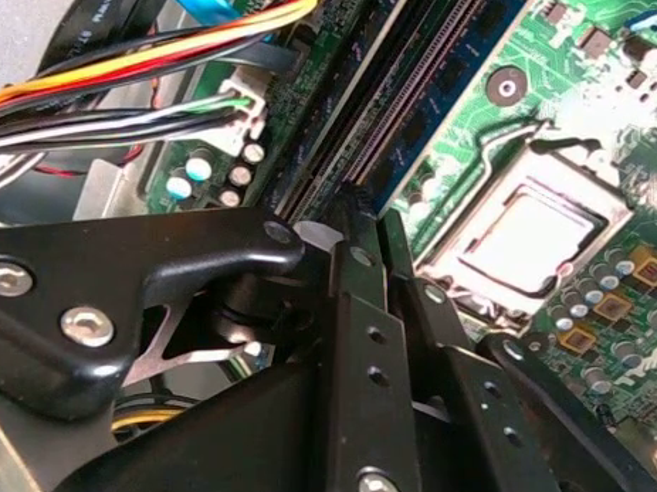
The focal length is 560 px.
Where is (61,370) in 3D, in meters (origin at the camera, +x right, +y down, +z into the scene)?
(-0.032, 0.015, 0.066)

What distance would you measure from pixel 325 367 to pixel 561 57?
123 mm

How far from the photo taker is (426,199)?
18.6cm

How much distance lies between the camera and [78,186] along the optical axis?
0.656 ft

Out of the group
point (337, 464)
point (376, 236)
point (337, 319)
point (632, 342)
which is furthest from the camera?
point (632, 342)

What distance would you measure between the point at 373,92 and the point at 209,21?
54 millimetres

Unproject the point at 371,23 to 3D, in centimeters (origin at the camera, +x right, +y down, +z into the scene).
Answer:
(1.1, -5.8, 14.8)

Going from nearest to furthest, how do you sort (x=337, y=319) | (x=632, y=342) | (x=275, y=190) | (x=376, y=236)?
(x=337, y=319)
(x=376, y=236)
(x=275, y=190)
(x=632, y=342)

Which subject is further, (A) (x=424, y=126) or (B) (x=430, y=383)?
(A) (x=424, y=126)

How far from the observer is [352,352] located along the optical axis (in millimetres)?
89

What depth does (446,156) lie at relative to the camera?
178mm

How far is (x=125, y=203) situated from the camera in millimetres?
200

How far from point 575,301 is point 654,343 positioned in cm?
4.5

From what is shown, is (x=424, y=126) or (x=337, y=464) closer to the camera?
(x=337, y=464)

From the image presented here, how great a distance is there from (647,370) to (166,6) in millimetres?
221

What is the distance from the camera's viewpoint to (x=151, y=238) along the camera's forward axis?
9.6 centimetres

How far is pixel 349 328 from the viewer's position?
0.095 metres

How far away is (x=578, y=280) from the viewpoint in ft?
0.652

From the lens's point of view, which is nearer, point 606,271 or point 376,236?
point 376,236

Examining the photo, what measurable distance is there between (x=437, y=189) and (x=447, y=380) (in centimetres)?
9.5

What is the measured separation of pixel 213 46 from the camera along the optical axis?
0.383 feet

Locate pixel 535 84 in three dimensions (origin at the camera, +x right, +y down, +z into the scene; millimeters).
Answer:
(60, -47, 165)

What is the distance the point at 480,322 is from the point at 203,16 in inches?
5.72
